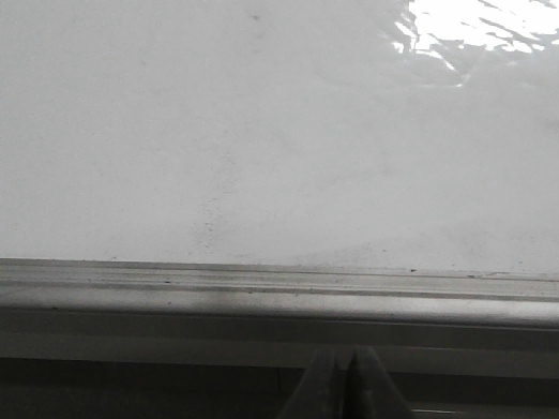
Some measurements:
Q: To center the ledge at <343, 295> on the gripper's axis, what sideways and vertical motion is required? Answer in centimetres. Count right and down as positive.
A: [0.2, 2.4]
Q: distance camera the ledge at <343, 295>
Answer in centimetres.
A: 21.0
